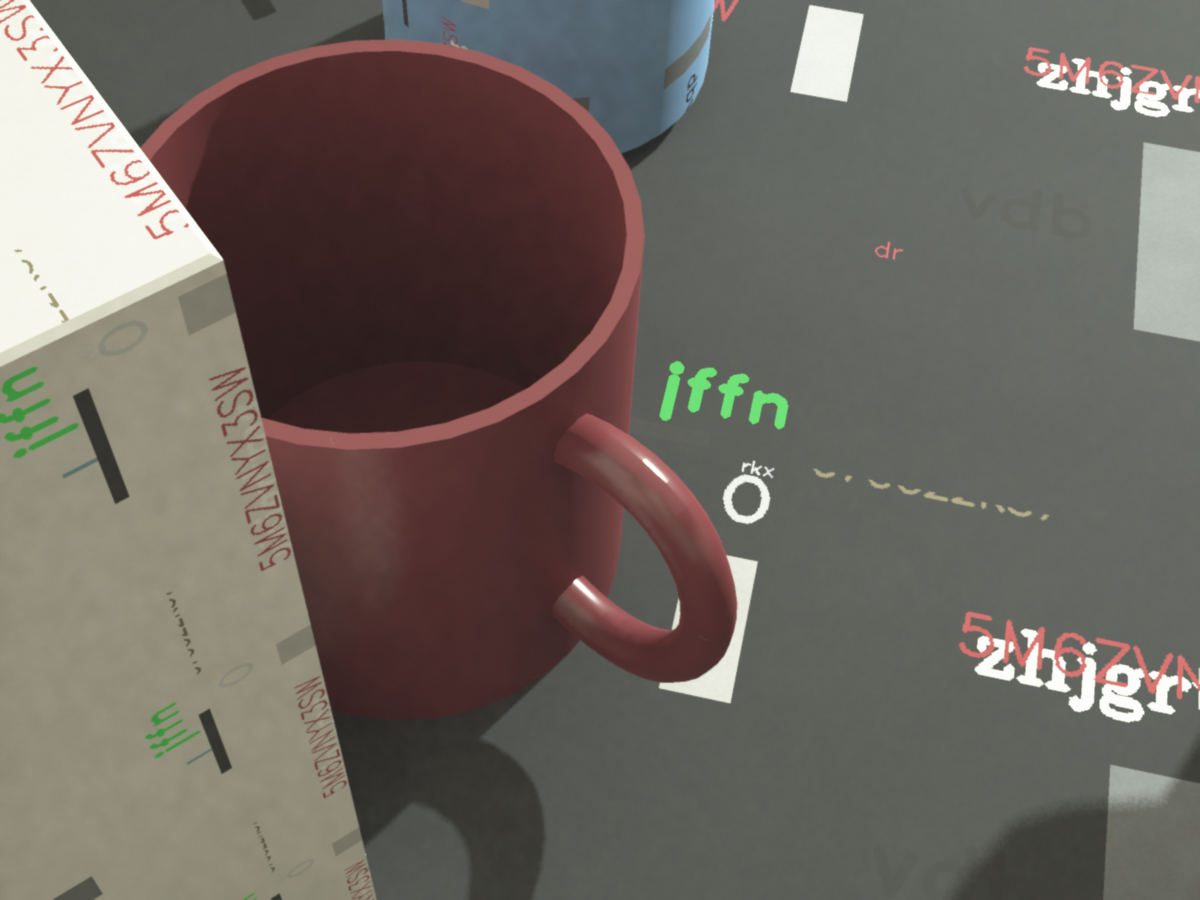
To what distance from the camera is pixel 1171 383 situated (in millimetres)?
397

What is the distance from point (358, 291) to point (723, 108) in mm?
128

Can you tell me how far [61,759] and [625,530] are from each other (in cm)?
18.1

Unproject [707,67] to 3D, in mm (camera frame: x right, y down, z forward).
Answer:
(29, -102, 451)

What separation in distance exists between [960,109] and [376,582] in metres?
0.230

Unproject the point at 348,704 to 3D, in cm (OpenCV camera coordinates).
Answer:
(-5.1, 5.1, 33.9)

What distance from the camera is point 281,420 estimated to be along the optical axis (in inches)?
14.91

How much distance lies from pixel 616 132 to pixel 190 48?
0.121 meters

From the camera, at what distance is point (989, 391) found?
15.51 inches

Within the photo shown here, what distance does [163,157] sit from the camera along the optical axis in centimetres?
29.7

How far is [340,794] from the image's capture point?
0.862 feet

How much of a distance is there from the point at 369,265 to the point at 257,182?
0.131 ft

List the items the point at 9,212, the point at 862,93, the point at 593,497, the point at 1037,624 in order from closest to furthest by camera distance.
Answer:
the point at 9,212 < the point at 593,497 < the point at 1037,624 < the point at 862,93

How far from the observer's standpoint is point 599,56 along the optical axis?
39.4 centimetres

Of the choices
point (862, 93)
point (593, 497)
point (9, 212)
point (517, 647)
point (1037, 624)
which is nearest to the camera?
point (9, 212)

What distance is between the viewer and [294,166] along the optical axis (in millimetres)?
328

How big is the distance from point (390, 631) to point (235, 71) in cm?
19.7

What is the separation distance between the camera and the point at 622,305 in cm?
27.8

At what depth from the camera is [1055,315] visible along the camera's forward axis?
1.336 ft

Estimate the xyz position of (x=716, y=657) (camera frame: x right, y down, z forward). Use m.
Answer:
(0.021, 0.037, 0.299)

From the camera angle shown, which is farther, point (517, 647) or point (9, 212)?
point (517, 647)

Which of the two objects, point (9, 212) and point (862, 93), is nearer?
point (9, 212)

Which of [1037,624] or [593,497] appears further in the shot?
[1037,624]
